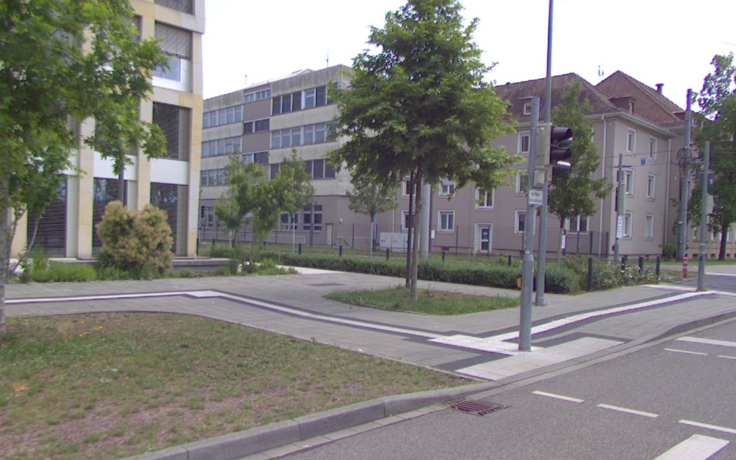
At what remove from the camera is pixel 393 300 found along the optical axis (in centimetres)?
1376

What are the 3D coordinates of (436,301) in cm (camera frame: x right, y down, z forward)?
(153, 157, 1379)

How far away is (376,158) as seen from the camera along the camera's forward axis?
15.4 m

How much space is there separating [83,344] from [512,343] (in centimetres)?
596

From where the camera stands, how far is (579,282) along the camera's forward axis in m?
18.0

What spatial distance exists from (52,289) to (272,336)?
673cm

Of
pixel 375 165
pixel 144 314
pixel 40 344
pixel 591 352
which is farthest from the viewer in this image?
pixel 375 165

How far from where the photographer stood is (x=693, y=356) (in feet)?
28.3

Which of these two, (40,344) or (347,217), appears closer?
(40,344)

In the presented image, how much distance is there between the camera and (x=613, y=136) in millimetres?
43788

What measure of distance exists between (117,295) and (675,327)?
1063 cm

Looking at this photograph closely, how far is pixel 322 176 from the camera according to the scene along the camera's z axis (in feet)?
207

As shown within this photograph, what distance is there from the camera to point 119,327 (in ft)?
28.4

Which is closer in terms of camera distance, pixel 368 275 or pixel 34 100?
pixel 34 100

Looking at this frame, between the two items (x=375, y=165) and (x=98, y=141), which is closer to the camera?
(x=98, y=141)

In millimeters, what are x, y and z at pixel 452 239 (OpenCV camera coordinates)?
(7108, 814, 52317)

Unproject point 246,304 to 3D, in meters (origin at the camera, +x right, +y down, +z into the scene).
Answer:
(-2.52, 1.48, 12.23)

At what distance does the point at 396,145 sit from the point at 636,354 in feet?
22.5

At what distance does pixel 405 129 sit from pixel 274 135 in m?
57.5

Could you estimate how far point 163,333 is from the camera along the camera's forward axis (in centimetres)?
830

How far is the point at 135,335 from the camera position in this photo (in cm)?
794

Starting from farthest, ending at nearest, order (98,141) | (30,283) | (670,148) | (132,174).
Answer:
(670,148) > (132,174) > (30,283) > (98,141)

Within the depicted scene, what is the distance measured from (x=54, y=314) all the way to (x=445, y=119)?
920cm
